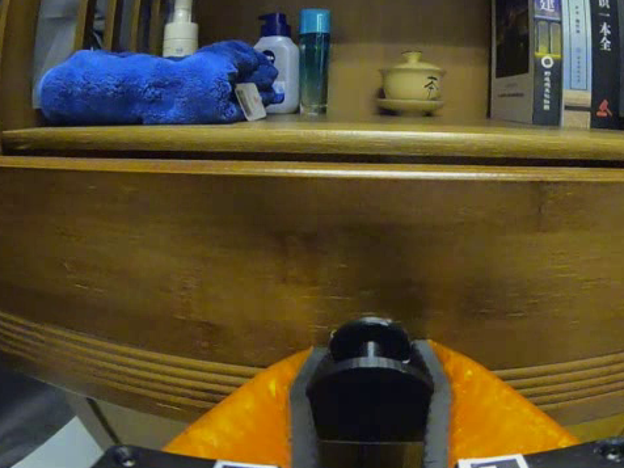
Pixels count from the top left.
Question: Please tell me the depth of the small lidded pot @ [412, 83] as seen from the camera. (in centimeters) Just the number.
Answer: 43.5

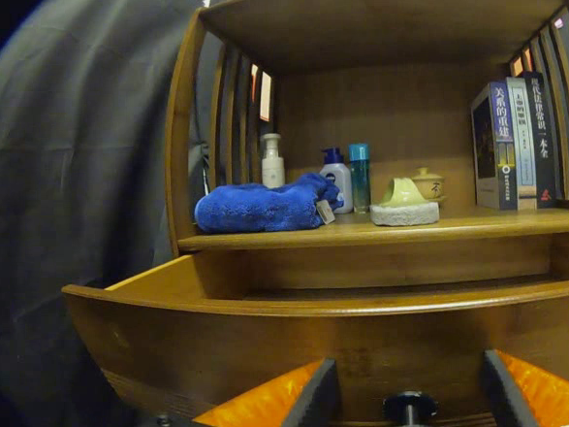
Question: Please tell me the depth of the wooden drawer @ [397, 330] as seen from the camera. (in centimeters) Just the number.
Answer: 12.8

